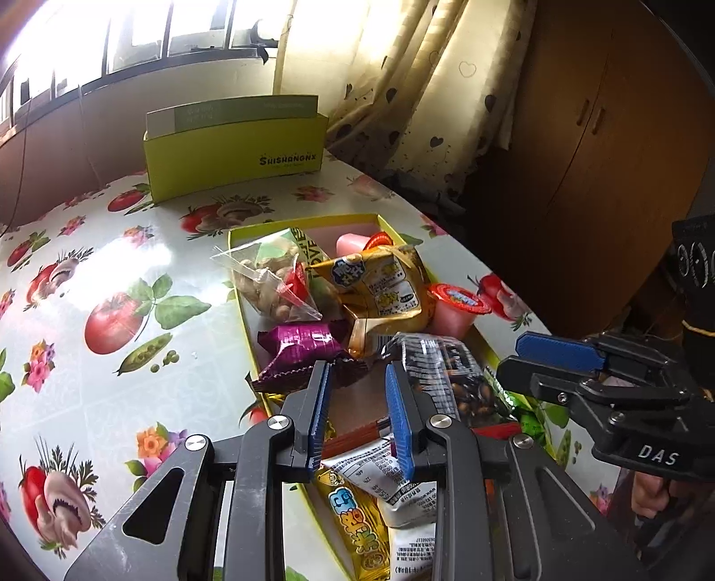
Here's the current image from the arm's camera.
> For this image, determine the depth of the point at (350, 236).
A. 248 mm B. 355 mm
A.
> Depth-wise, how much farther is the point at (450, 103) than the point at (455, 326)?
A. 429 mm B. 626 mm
A.
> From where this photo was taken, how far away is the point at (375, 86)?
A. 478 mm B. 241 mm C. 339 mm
A.
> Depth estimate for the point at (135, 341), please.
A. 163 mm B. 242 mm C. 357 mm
A.
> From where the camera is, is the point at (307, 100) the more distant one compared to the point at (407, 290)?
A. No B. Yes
B.
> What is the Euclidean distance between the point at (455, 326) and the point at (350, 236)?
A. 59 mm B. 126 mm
B.
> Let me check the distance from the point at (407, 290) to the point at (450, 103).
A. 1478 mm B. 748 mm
B.
